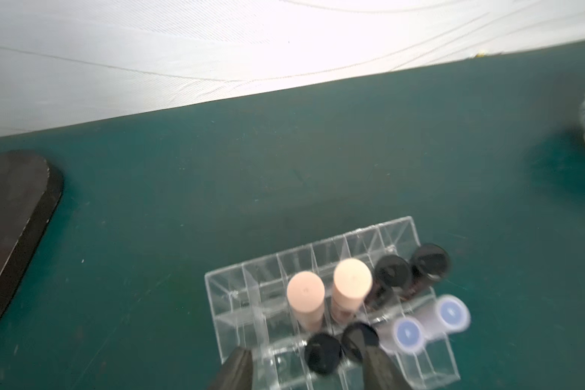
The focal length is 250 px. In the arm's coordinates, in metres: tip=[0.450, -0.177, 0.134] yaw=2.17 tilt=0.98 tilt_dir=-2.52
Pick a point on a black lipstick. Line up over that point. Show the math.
Black lipstick: at (322, 354)
Going straight down, the gripper lands at: (312, 364)
Gap right in the picture ≈ 0.006 m
Gap up in the picture ≈ 0.004 m
Picture right, in the arm's axes = (cos(yaw), sin(yaw)) = (cos(2.17), sin(2.17)) = (-0.564, 0.826)
Picture up, in the arm's axes = (-sin(yaw), cos(yaw)) = (-0.826, -0.564)
Move = gap right × picture right + gap up × picture up = 0.006 × (-0.564, 0.826) + 0.004 × (-0.826, -0.564) = (-0.007, 0.003) m
Target = tip + move = (0.450, -0.177) + (-0.007, 0.003) = (0.443, -0.174) m
Length of the move = √((-0.007)² + 0.003²) = 0.008 m
Lined up before moving (within 0.02 m)? 0.008 < 0.02, so yes
